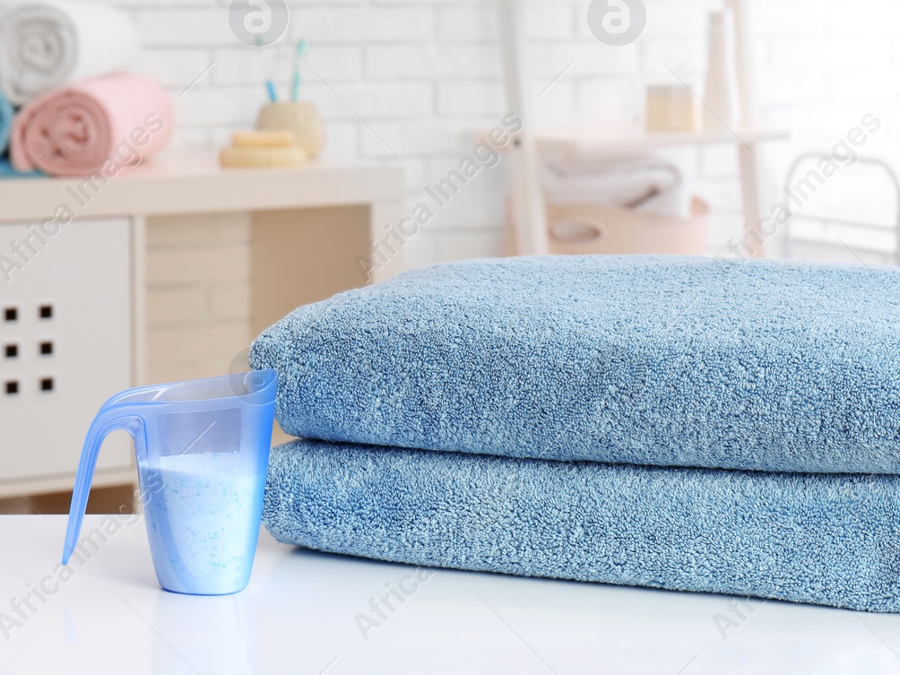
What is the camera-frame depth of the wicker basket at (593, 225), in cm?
218.9
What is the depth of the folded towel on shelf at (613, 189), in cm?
223.0
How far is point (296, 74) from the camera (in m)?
2.215
